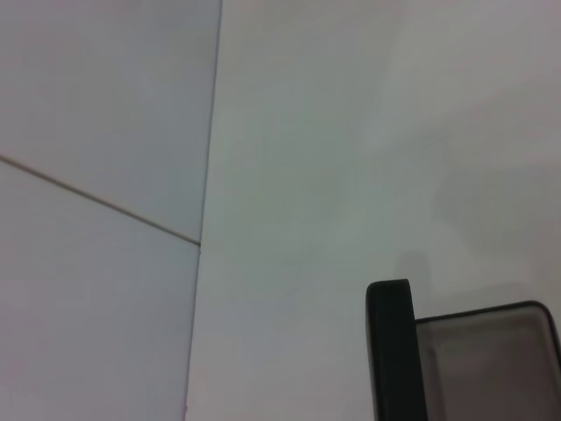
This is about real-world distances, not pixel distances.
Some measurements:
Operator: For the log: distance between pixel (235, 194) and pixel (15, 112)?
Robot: Straight line: 18.5cm.
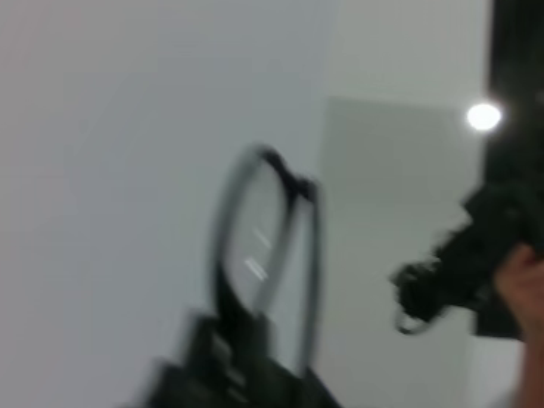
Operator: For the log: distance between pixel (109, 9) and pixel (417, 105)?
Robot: Straight line: 131.0cm.
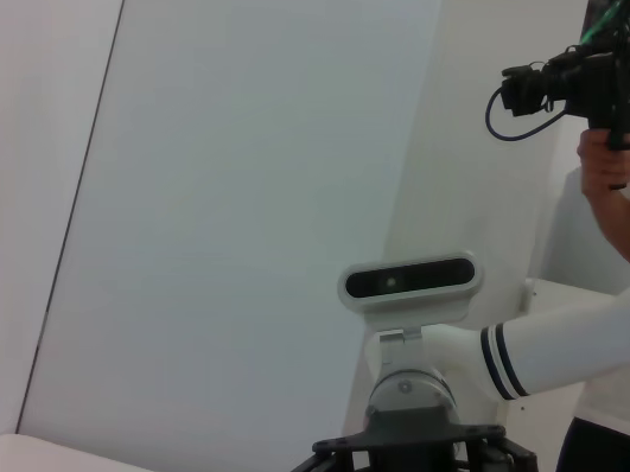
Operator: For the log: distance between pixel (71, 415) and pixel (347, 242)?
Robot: Straight line: 37.2cm.
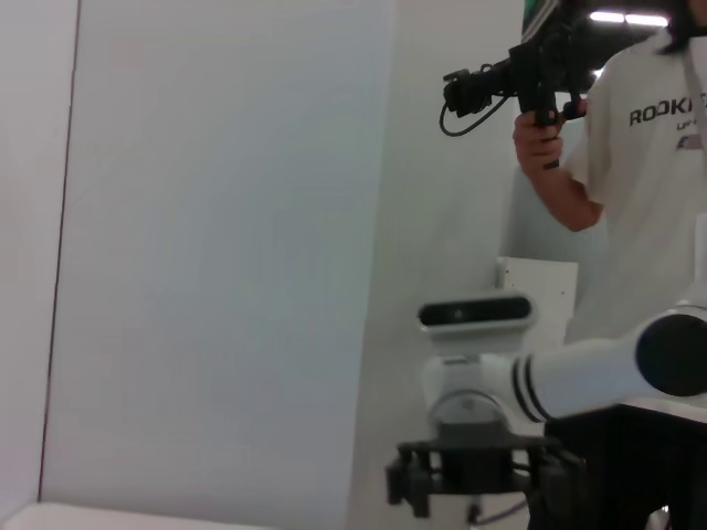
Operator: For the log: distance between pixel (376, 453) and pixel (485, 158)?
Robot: Straight line: 80.2cm.
